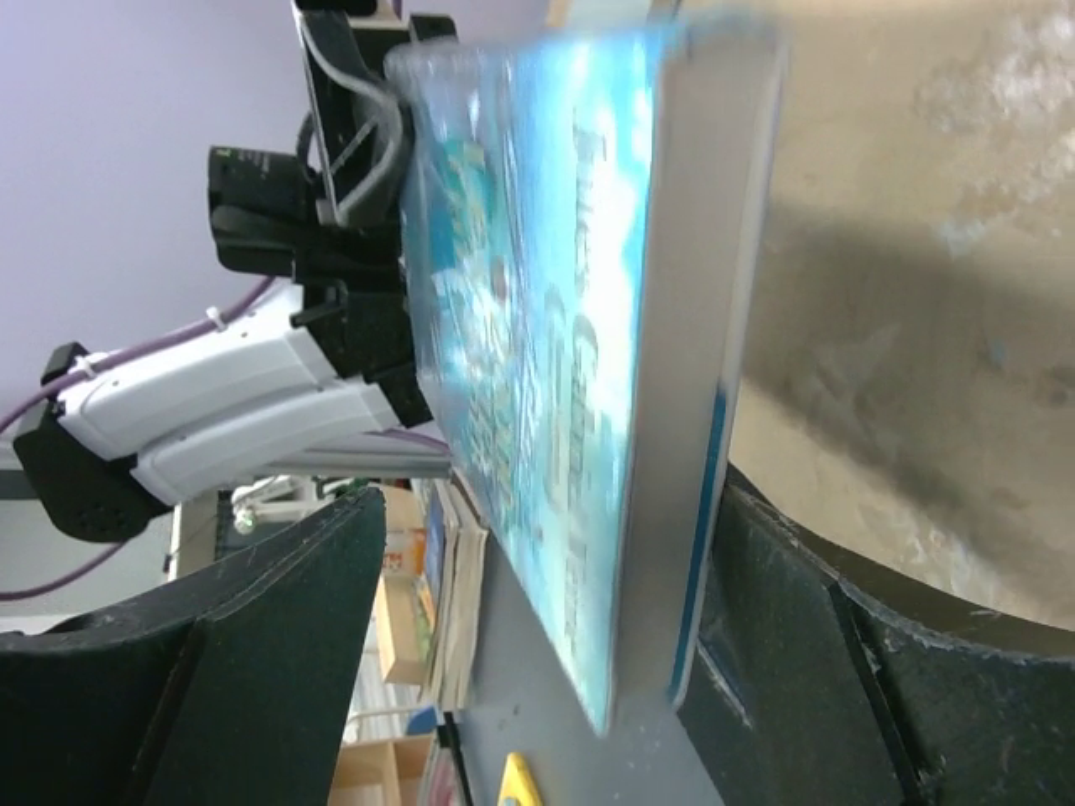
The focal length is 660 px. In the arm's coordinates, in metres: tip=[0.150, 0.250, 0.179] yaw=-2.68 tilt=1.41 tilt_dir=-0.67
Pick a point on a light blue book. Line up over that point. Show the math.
Light blue book: pixel (583, 197)
Spot straight below the gripper: (1033, 511)
Error right in the image ≈ 0.046 m (measured parallel to the ground, though from here the point appears left of the landing spot)
Error up in the image ≈ 0.047 m
Image right, in the arm's axes = (cos(yaw), sin(yaw)) = (cos(-2.68), sin(-2.68)) = (-0.895, -0.445)
Image up, in the arm's axes = (-sin(yaw), cos(yaw)) = (0.445, -0.895)
Move = error right × image right + error up × image up = 0.046 × (-0.895, -0.445) + 0.047 × (0.445, -0.895) = (-0.020, -0.063) m
Goal = tip + move = (0.150, 0.250) + (-0.020, -0.063) = (0.130, 0.187) m
Distance to move = √((-0.020)² + (-0.063)²) = 0.066 m
Already lined up (within 0.02 m)? 0.066 ≥ 0.02, so no
